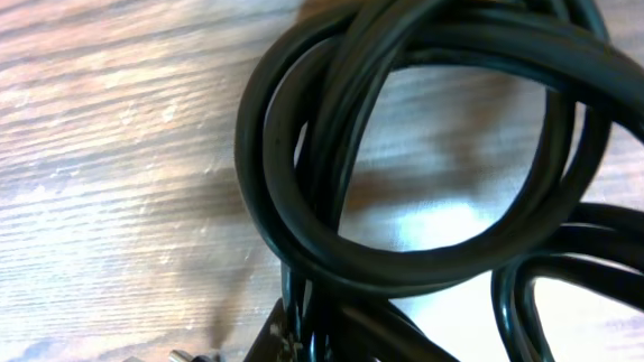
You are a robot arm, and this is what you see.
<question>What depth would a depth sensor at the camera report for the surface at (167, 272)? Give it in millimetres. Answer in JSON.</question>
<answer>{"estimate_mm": 142}</answer>
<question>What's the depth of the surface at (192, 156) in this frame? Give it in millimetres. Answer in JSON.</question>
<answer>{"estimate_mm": 111}</answer>
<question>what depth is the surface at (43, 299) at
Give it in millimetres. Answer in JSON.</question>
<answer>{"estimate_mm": 163}</answer>
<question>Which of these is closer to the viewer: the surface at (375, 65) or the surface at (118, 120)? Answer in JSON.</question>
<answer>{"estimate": "surface at (375, 65)"}</answer>
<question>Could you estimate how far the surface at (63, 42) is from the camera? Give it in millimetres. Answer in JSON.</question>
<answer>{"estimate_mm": 95}</answer>
